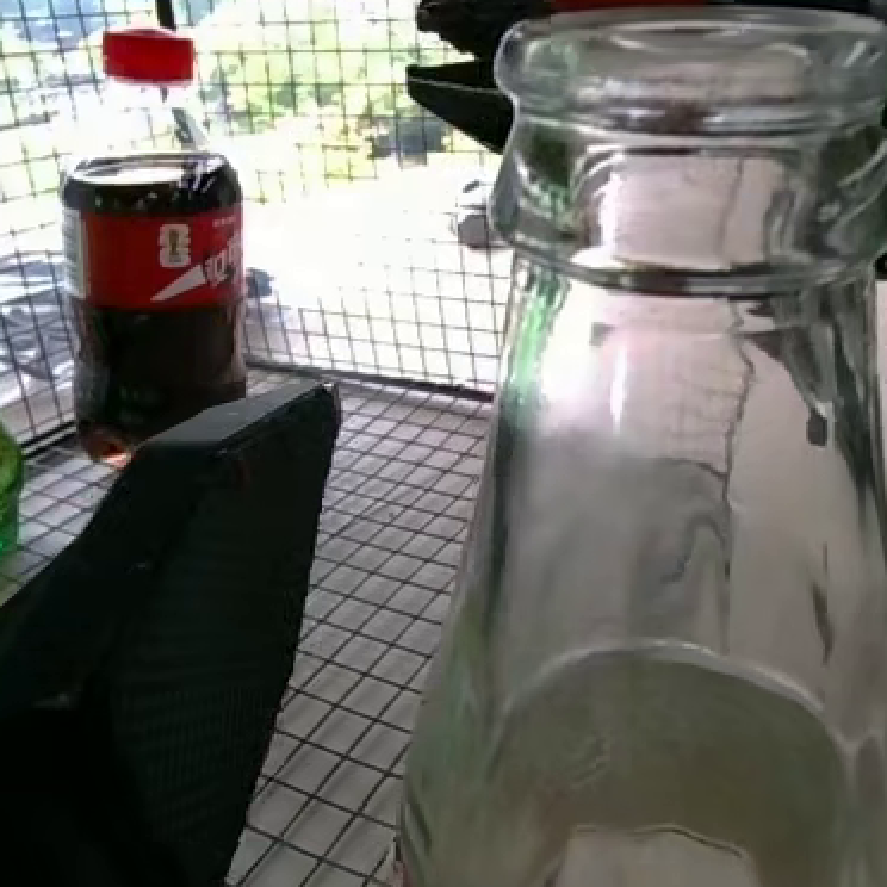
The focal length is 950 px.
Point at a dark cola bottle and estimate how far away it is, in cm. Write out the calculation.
Position in the image: (151, 196)
Edge pixels: (65, 248), (238, 240)
Size in the image = √((238 - 65)² + (248 - 240)²) = 173 px
True size ≈ 5.6 cm
Depth = focal length · true size / size in the image = 950 · 5.6 / 173 = 30.8 cm
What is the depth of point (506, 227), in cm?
9.2
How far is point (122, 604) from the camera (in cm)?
6.0
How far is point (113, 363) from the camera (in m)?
0.33
